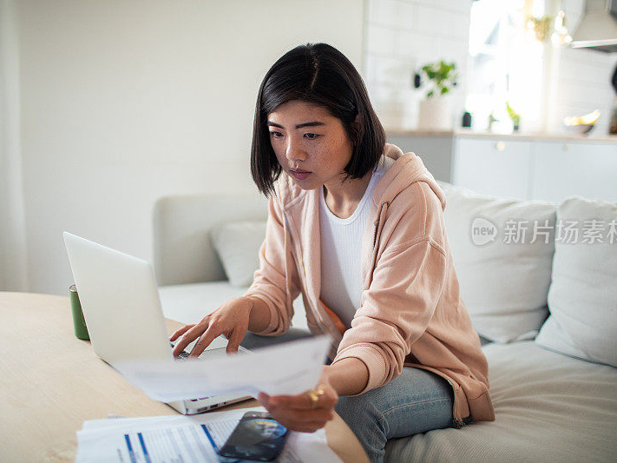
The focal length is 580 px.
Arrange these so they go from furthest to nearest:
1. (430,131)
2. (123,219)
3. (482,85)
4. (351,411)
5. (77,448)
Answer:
(482,85) → (430,131) → (123,219) → (351,411) → (77,448)

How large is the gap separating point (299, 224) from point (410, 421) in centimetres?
49

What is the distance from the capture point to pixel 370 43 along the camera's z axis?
350cm

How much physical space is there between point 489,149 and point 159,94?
2022mm

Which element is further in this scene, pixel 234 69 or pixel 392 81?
pixel 392 81

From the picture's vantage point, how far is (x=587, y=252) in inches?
57.5

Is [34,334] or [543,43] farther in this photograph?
[543,43]

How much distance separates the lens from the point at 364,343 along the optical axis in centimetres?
95

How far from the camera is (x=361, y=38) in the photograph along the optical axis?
3.47 metres

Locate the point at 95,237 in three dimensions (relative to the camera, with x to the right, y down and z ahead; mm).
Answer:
(-972, 28, 2645)

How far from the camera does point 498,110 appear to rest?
4261 mm

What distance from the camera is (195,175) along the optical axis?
115 inches

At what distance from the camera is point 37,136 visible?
2389mm

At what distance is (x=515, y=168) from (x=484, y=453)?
2.95 meters

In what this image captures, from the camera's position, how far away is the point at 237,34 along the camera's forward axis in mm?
2949

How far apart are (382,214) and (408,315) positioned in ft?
0.67

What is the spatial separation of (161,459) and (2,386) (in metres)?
0.35

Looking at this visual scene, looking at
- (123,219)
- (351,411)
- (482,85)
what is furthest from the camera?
(482,85)

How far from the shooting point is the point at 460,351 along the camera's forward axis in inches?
45.5

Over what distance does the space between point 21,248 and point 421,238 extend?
193cm

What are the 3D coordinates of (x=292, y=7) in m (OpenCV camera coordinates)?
(-0.08, -1.21, 3.11)

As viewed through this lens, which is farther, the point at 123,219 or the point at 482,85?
the point at 482,85

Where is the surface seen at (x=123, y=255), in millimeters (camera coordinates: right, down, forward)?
(-231, 30, 724)
